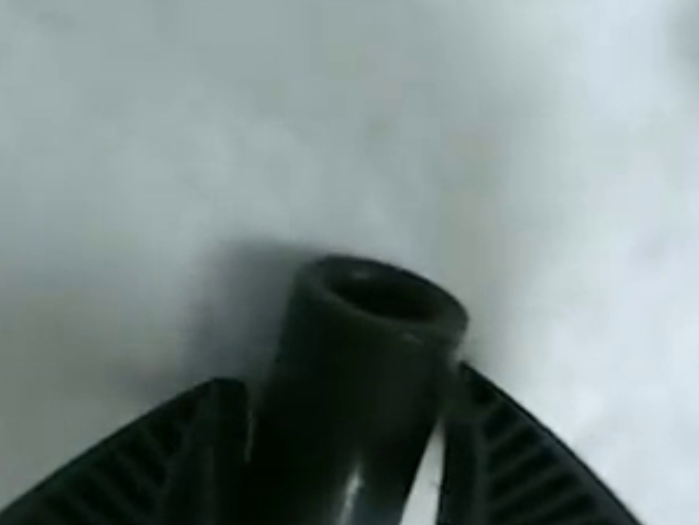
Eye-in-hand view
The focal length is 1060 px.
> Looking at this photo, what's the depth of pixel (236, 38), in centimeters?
13.8
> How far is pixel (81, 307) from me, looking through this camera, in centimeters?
15.5
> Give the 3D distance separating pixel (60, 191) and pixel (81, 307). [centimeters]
1.8
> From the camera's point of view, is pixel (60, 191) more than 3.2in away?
yes
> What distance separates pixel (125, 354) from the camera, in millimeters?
159
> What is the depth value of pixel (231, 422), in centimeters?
13.4
